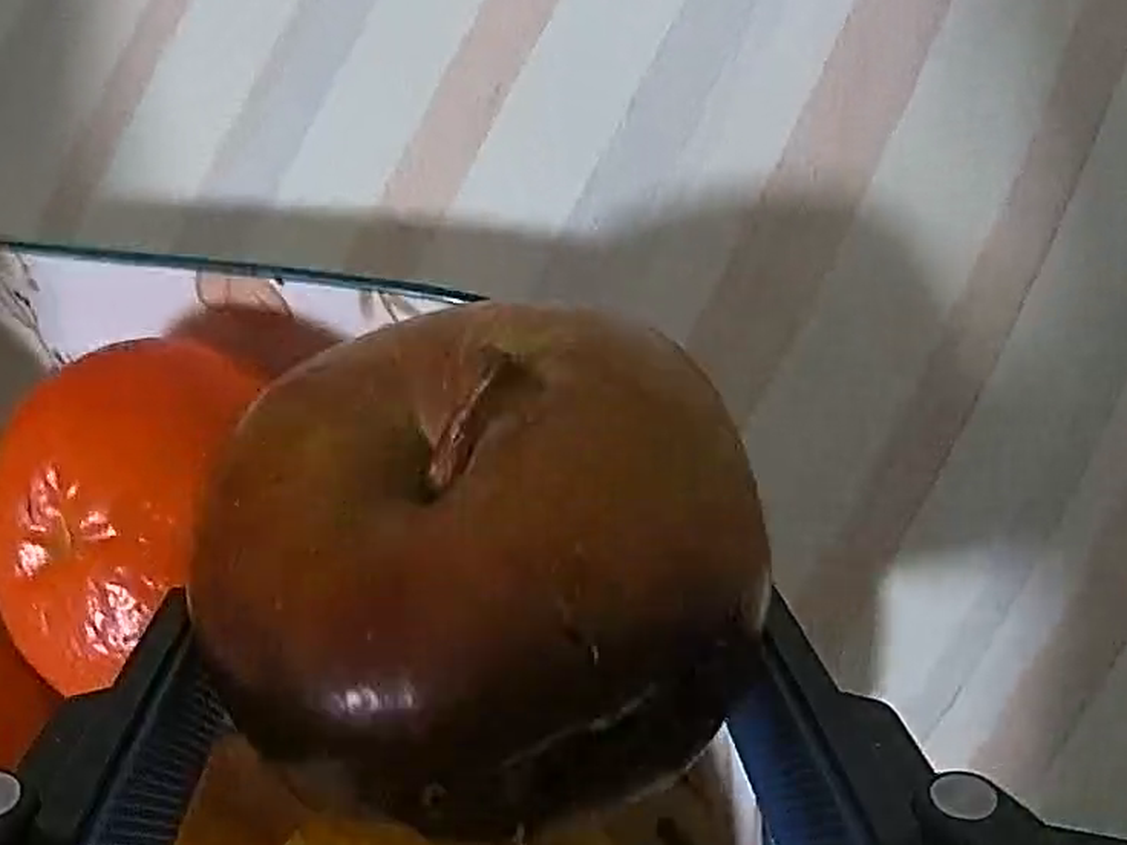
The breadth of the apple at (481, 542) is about 57 millimeters.
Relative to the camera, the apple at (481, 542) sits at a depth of 81 millimeters.
